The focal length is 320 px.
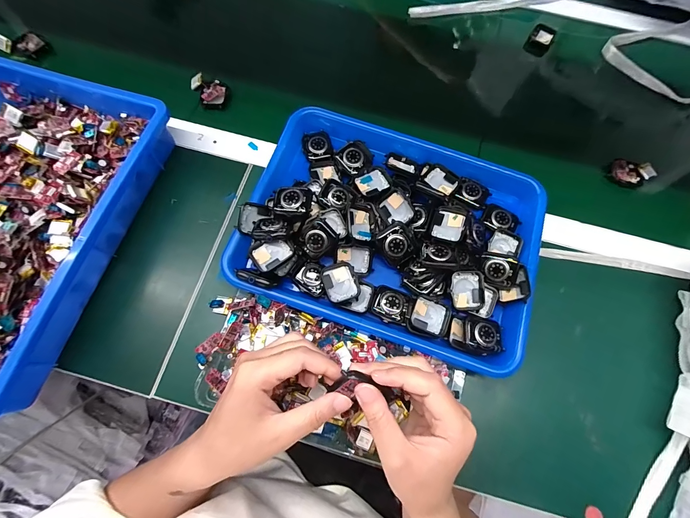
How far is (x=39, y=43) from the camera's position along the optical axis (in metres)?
0.518

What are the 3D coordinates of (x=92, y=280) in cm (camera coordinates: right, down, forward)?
(-28.4, 2.4, 36.3)

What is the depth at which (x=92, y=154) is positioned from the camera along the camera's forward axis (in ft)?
1.273

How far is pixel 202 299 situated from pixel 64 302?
12.9 cm

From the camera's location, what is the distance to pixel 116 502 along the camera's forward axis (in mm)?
297

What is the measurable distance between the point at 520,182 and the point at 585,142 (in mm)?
651

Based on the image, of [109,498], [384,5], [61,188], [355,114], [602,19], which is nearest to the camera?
[109,498]

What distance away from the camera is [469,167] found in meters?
0.404

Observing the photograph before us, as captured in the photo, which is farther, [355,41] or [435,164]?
[355,41]

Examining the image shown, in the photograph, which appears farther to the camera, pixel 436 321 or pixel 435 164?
pixel 435 164

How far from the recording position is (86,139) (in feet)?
1.298

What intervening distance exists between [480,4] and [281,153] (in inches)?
18.32

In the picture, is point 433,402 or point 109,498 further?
point 109,498

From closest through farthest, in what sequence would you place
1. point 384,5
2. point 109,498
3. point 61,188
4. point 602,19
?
point 109,498
point 61,188
point 602,19
point 384,5

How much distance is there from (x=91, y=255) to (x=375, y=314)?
306 mm

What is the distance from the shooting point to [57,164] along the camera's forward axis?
0.378 meters

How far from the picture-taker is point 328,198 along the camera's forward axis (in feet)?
1.189

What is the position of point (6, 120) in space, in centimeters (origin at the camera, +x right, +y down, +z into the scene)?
(-40.3, -16.5, 38.5)

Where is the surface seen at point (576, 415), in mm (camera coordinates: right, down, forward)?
(250, 169, 349)

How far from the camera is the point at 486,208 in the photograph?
15.65 inches

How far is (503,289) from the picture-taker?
0.360 meters

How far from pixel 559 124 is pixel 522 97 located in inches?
4.75

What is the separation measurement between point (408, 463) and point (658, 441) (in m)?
0.307
